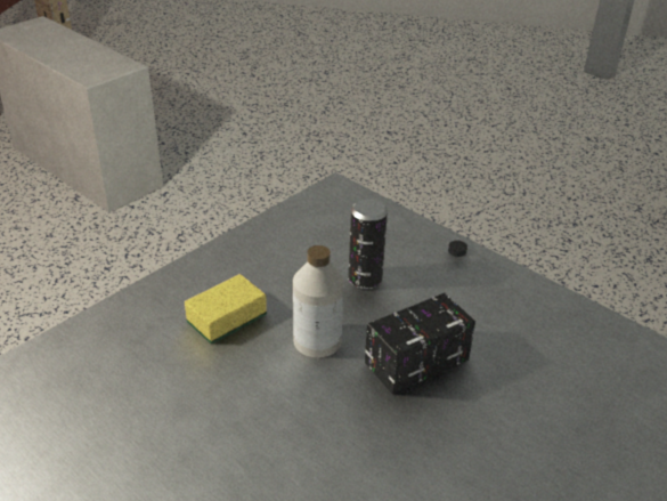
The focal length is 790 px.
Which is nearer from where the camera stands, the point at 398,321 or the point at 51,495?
the point at 51,495

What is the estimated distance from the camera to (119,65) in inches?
99.46

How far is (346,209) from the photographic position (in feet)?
4.53

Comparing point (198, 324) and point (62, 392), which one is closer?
point (62, 392)

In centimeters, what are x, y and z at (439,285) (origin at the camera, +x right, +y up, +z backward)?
(16.4, -5.5, -121.8)

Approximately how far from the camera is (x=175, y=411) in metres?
1.00

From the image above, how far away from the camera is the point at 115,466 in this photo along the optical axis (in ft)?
3.06

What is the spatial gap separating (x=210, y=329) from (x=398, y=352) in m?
0.27

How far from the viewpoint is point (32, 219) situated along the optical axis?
262.7 cm

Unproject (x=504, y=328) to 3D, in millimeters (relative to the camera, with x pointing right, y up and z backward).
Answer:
(248, -112, -1144)

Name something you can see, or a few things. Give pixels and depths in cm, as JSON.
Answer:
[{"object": "box", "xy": [419, 342], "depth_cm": 100.9}, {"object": "bottle", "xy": [317, 305], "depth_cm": 103.0}, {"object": "can", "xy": [367, 243], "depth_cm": 115.1}, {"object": "sponge", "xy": [226, 308], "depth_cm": 110.5}]

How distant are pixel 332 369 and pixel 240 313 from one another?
0.507 feet

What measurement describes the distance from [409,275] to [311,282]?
0.26 m

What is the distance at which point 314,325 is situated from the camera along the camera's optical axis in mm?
1052

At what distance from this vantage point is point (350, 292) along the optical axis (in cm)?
120.0

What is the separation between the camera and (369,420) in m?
1.00

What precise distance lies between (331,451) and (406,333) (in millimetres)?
179

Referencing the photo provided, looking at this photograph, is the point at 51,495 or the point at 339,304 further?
the point at 339,304
